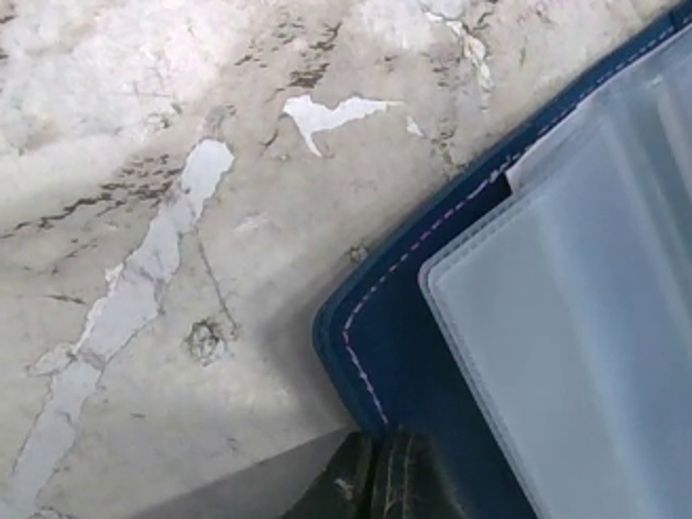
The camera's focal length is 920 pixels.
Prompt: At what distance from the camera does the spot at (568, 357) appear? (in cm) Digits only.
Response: 15.3

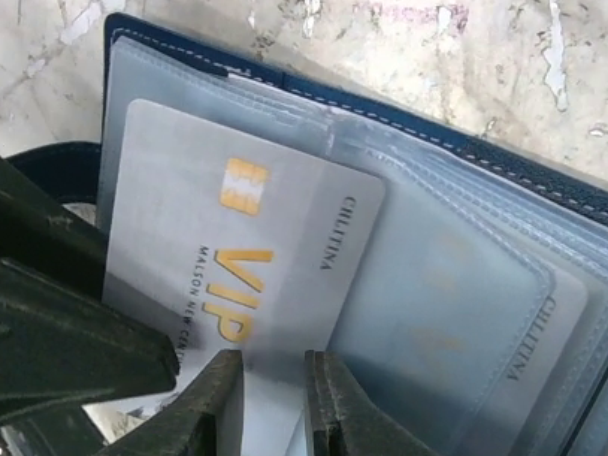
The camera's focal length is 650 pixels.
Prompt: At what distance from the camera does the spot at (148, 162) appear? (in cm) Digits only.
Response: 13.9

